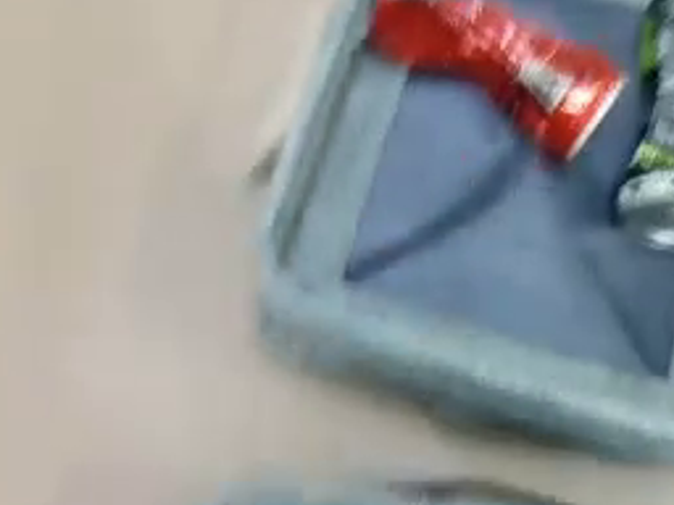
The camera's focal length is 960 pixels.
Point <306, 214> — depth? Answer: 440 mm.
distance camera point <140, 22> Answer: 490 mm.
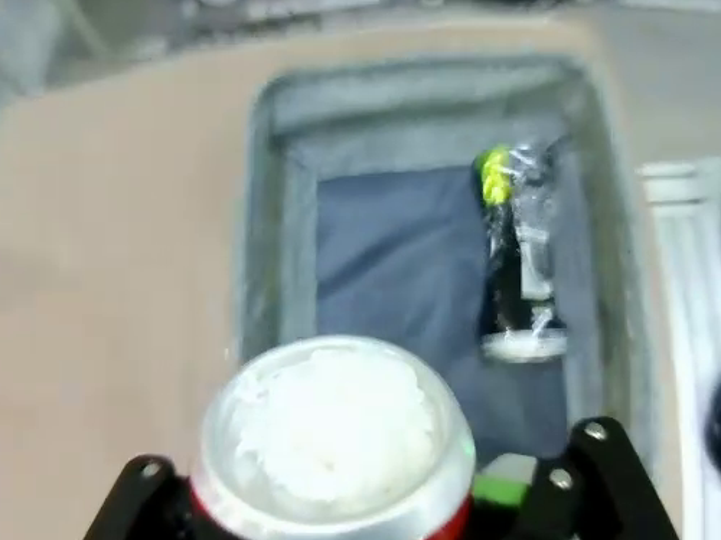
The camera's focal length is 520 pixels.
Point <479, 59> — depth? Answer: 312 mm.
distance camera point <140, 258> Answer: 382 mm.
